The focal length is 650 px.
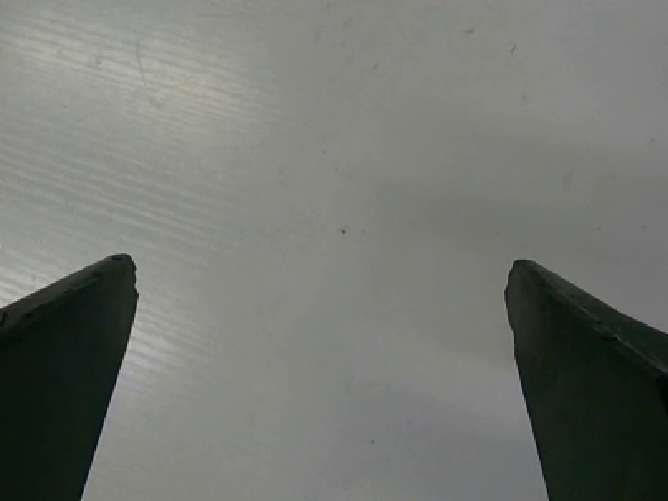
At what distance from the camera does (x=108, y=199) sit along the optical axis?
27.9 cm

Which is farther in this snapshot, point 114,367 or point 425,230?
point 425,230

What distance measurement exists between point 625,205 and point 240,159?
16.2cm

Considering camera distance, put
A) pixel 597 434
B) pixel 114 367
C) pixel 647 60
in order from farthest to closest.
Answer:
pixel 647 60 > pixel 114 367 > pixel 597 434

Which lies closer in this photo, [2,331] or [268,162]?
[2,331]

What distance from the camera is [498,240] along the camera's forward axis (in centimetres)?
27.1

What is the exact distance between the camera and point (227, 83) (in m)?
0.274

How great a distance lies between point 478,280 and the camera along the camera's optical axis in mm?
272

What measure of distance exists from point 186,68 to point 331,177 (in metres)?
0.078

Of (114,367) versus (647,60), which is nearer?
(114,367)

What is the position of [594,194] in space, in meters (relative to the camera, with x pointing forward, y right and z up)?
(0.268, 0.108, 0.023)

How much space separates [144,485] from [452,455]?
130 mm

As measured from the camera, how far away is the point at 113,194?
27.9 centimetres

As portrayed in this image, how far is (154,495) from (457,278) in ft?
0.513

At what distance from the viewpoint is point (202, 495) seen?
0.927 ft

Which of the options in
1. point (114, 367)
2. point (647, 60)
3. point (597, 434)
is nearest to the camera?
point (597, 434)

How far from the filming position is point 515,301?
144mm

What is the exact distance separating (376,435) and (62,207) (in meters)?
0.165

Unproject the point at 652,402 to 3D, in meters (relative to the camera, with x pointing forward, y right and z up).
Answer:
(0.080, 0.039, -0.018)

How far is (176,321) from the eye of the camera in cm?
28.0

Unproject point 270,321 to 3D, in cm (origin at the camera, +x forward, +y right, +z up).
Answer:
(27.8, -2.7, -2.9)

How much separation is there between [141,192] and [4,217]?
0.061 m

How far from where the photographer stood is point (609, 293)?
0.269 meters
